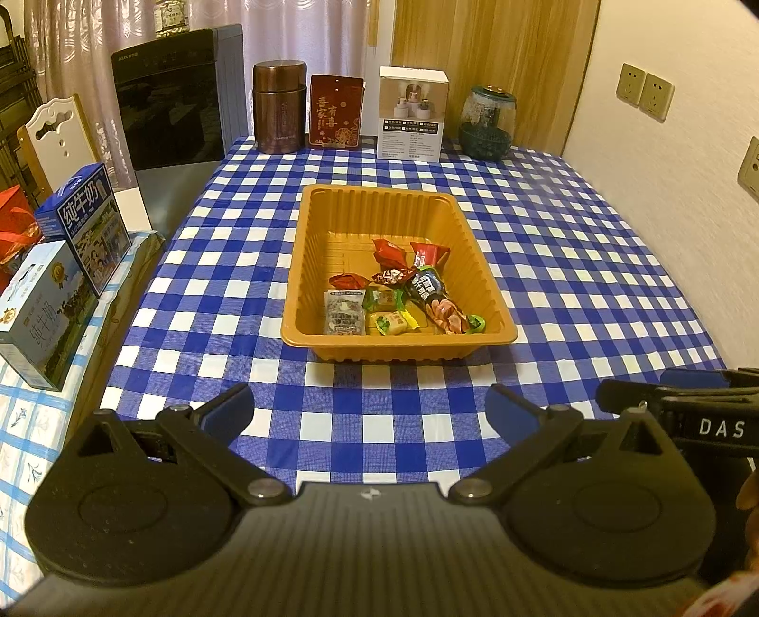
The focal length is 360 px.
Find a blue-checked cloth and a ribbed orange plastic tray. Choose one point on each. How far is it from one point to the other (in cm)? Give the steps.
Blue-checked cloth: at (594, 305), depth ≈ 42.8 cm
Ribbed orange plastic tray: at (338, 219), depth ≈ 48.4 cm
Difference in the image plane ≈ 37.9 cm
Depth difference = 48.4 − 42.8 = 5.6 cm
Total distance = √(difference in the image plane² + depth difference²) = √(37.9² + 5.6²) = 38.3 cm
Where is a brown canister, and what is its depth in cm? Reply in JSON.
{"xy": [278, 80], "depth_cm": 57.5}
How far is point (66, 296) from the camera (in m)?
0.571
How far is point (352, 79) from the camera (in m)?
0.590
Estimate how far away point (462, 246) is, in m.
0.420
